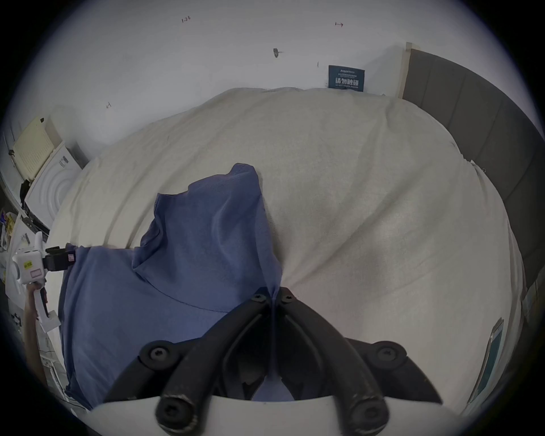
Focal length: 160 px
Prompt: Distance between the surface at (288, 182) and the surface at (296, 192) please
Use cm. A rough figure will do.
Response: Straight line: 2 centimetres.

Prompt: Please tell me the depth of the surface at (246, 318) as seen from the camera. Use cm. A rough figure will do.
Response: 7 centimetres, roughly.

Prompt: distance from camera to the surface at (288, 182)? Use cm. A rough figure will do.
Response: Close to 21 centimetres.

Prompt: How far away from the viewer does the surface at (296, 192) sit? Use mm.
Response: About 199 millimetres from the camera.

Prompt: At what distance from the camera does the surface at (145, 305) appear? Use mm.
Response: About 136 millimetres from the camera.

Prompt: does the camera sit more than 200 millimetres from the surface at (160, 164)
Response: Yes.

